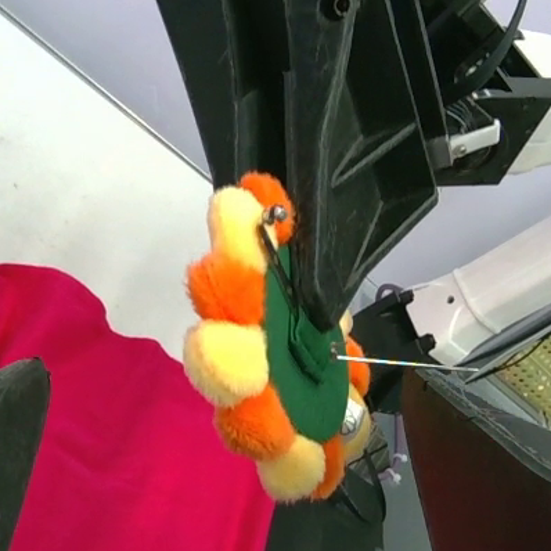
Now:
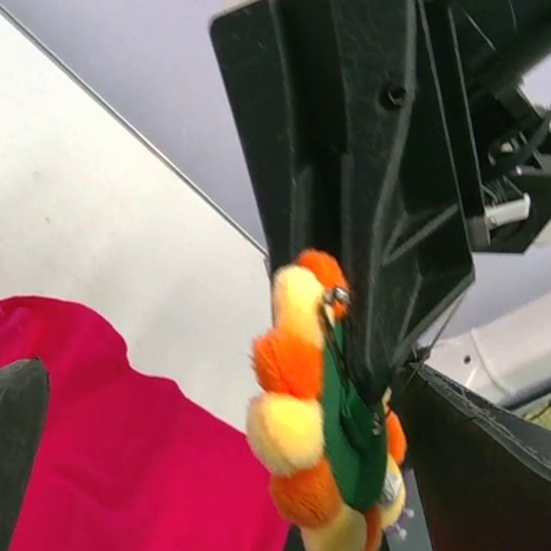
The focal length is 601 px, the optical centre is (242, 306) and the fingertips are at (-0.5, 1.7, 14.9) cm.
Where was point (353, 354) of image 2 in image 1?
[301, 279]
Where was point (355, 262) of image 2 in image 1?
[301, 183]
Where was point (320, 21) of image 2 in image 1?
out of view
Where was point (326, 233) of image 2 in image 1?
[272, 157]
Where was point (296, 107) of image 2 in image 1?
[237, 27]
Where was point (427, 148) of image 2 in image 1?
[377, 63]
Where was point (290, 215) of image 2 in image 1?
[233, 140]
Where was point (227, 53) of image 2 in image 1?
out of view
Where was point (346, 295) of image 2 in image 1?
[289, 215]
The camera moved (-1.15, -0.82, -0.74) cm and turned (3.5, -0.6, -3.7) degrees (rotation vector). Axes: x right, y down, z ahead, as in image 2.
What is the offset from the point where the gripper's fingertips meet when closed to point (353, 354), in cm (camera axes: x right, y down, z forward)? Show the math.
Match in image 1: (301, 279)
Lens distortion: small
With the camera's turn undone = (301, 279) rotated by (-3.5, 0.6, 3.7) degrees = (308, 320)
Disparity in x = 308 - 353 = -45 px
Pixels from centre = 308 - 242 = 66 px
Depth = (focal length × move right - pixels from centre × move ahead) / disparity = (601 × (-1.15) - 66 × (-0.74)) / (-45) = (-691.15 - (-48.84)) / (-45) = -642.31 / (-45) = 14.3 cm
Right of the camera = (x - centre x) × depth / focal length = (353 - 242) × 14.3 / 601 = 2.6 cm
Down from the camera = (y - centre y) × depth / focal length = (354 - 306) × 14.3 / 601 = 1.1 cm
Offset = (right, down, depth) - fingertips = (2.6, 1.1, 14.3) - (-0.5, 1.7, 14.9) = (3.1, -0.6, -0.6) cm
Would the fingertips close on that exact spot? maybe
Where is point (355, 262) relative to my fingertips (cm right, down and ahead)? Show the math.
Match in image 1: (301, 183)
Lens distortion: small
With the camera's turn undone = (301, 183) rotated by (-3.5, 0.6, 3.7) degrees = (313, 225)
Disparity in x = 313 - 355 = -42 px
Pixels from centre = 313 - 242 = 71 px
Depth = (focal length × move right - pixels from centre × move ahead) / disparity = (601 × (-1.15) - 71 × (-0.74)) / (-42) = (-691.15 - (-52.54)) / (-42) = -638.61 / (-42) = 15.2 cm
Right of the camera = (x - centre x) × depth / focal length = (355 - 242) × 15.2 / 601 = 2.9 cm
Down from the camera = (y - centre y) × depth / focal length = (262 - 306) × 15.2 / 601 = -1.1 cm
Offset = (right, down, depth) - fingertips = (2.9, -1.1, 15.2) - (-0.5, 1.7, 14.9) = (3.4, -2.8, 0.3) cm
Would the fingertips close on that exact spot? no
